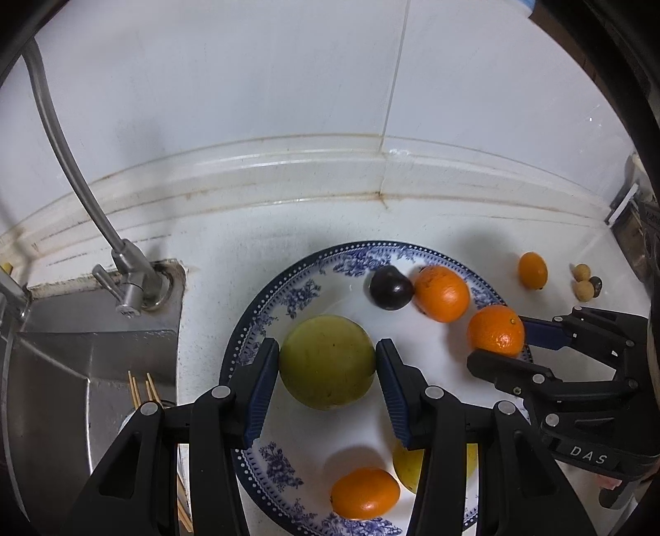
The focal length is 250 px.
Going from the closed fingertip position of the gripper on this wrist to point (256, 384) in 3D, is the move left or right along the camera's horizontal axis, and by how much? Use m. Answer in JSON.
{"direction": "left", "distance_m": 0.024}

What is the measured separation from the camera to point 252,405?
0.072 m

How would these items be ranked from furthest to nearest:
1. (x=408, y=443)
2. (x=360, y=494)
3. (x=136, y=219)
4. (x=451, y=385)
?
(x=136, y=219), (x=451, y=385), (x=360, y=494), (x=408, y=443)

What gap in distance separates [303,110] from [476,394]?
0.247 meters

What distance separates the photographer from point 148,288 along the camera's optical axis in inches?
6.58

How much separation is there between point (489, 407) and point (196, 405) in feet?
0.565

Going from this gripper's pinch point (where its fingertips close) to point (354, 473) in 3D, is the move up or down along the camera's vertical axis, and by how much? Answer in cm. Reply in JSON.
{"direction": "down", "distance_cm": 6.2}

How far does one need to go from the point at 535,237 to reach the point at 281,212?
31.1cm

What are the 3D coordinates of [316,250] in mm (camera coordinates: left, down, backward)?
(9, -23, -201)

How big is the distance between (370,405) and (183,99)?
25.3 cm

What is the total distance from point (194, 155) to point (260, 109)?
7.0cm

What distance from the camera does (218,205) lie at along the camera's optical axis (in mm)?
217

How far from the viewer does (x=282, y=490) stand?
0.097 metres

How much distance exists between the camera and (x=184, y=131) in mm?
159

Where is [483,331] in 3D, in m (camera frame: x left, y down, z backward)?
(-0.092, 0.030, -0.127)

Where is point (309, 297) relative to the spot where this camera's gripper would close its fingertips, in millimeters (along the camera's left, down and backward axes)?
(11, -23, -35)

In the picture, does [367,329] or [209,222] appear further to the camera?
[209,222]

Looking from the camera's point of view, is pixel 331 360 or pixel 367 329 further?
pixel 367 329

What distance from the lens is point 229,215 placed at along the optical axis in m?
0.218

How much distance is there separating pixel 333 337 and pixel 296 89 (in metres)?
0.179

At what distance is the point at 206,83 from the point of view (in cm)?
13.1

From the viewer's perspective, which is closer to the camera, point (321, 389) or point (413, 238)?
point (321, 389)

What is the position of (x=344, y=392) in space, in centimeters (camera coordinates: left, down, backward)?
(-0.8, 4.8, -10.1)

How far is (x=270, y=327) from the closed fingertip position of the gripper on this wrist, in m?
0.040

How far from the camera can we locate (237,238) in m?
0.203

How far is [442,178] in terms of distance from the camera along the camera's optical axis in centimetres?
23.3

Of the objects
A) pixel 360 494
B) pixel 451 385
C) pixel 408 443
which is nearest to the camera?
pixel 408 443
